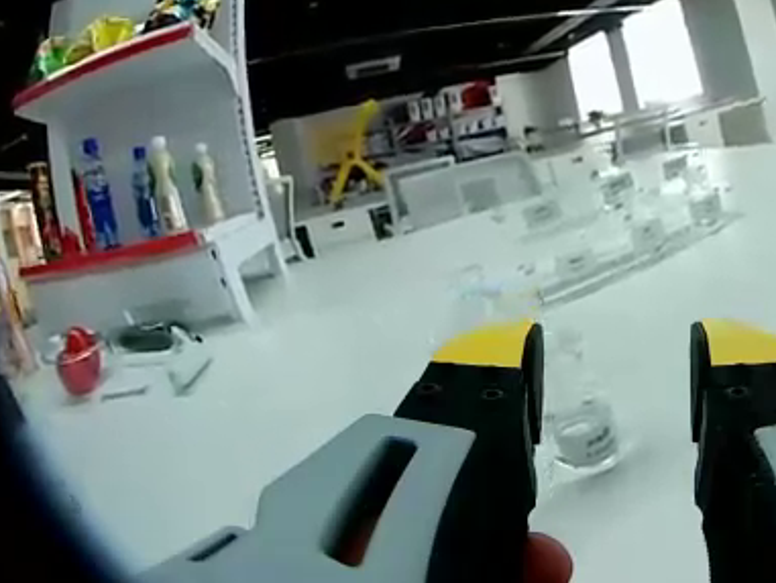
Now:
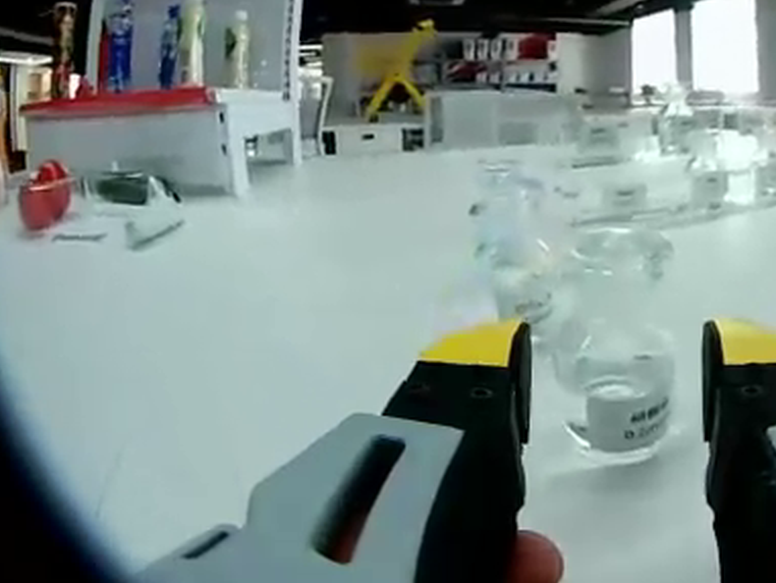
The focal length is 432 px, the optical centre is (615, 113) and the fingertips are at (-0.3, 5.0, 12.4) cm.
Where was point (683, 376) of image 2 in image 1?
[620, 408]
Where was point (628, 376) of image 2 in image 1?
[582, 416]
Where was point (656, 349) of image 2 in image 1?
[595, 397]
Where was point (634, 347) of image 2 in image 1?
[583, 396]
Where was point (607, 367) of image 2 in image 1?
[565, 415]
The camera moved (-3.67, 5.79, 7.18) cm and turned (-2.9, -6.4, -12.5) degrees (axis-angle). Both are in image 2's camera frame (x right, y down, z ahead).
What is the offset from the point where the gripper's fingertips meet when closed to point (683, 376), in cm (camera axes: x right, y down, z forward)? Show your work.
Same point in image 1: (620, 408)
Lens distortion: too large to triangulate
Depth ≈ 18.9 cm
Right of the camera ≈ 3.5 cm
Down from the camera ≈ 13.4 cm
Offset = (right, down, depth) - fingertips = (3.5, 13.4, 18.9) - (-0.3, 5.0, 12.4) = (3.8, 8.4, 6.5) cm
Would closing now pinch that exact spot? no
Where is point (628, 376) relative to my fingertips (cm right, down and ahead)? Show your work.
Same point in image 1: (582, 416)
Lens distortion: too large to triangulate
Depth ≈ 13.0 cm
Right of the camera ≈ 0.5 cm
Down from the camera ≈ 9.1 cm
Offset = (right, down, depth) - fingertips = (0.5, 9.1, 13.0) - (-0.3, 5.0, 12.4) = (0.8, 4.1, 0.6) cm
Would closing now pinch that exact spot? no
